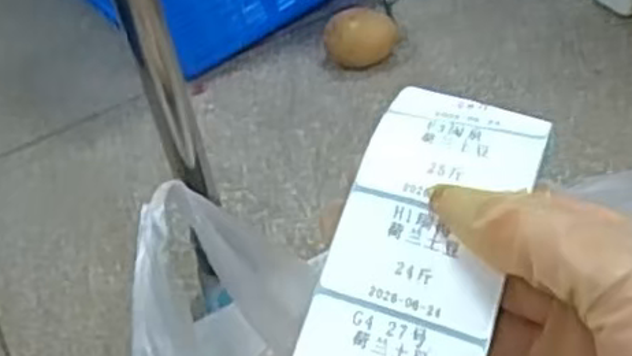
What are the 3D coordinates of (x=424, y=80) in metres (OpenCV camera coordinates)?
(0.154, -0.138, 1.225)

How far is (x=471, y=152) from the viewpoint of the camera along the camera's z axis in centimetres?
26.0

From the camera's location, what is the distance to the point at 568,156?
3.648 ft

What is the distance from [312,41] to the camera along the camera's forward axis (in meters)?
1.329

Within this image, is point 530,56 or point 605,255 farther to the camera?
point 530,56

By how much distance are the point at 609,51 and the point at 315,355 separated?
1.097 meters

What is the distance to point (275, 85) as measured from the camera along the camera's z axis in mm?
1260

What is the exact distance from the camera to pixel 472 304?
24.7 cm

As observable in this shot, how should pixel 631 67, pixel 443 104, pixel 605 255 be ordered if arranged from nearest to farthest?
pixel 605 255, pixel 443 104, pixel 631 67

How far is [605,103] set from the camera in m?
1.164

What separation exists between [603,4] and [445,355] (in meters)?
1.185

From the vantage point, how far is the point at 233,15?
1.276m

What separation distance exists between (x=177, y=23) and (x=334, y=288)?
1.047 metres

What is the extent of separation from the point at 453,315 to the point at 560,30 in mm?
1116

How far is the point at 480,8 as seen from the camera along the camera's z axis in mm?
1343

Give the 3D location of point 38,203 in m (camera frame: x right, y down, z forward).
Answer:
(-0.356, 0.032, 1.155)

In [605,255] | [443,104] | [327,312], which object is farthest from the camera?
[443,104]

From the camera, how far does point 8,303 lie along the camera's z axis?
3.415 feet

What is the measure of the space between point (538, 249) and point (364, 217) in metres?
0.052

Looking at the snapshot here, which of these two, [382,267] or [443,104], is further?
[443,104]

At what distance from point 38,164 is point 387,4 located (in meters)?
0.558

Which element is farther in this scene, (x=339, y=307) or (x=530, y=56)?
(x=530, y=56)

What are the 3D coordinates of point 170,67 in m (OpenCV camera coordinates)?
(-0.129, -0.098, 0.783)
